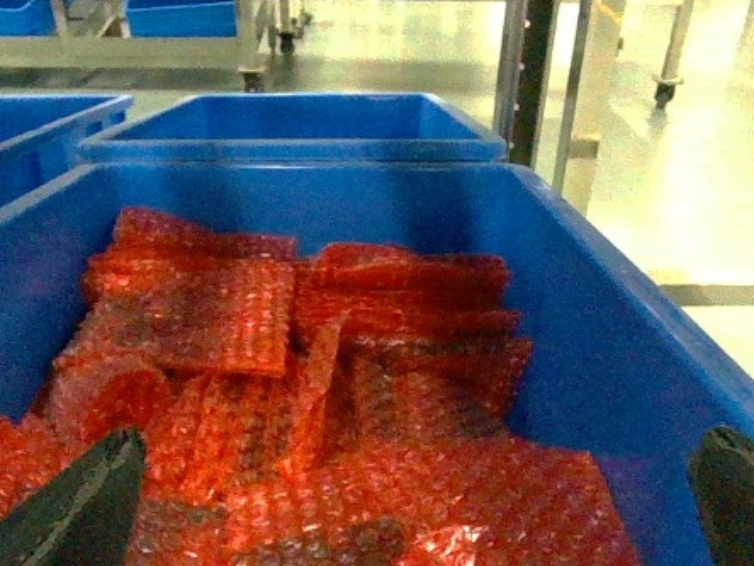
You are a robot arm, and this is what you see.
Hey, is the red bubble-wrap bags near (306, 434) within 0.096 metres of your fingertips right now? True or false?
false
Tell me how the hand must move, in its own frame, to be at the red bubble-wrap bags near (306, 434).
0.033 metres left, 0.148 metres down and 0.169 metres forward
